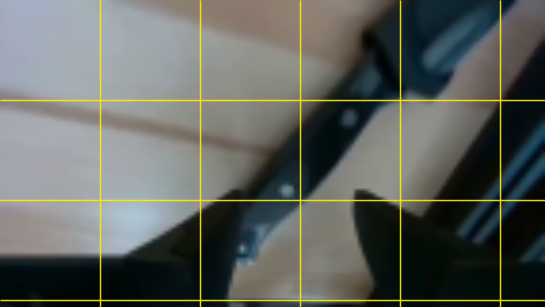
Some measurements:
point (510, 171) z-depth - 12.2 cm
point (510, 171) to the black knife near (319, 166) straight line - 8.8 cm
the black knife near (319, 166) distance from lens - 11.1 cm
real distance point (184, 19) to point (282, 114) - 4.7 cm
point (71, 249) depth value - 12.3 cm
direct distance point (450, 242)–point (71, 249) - 14.7 cm
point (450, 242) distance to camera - 6.5 cm
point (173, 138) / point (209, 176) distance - 2.2 cm
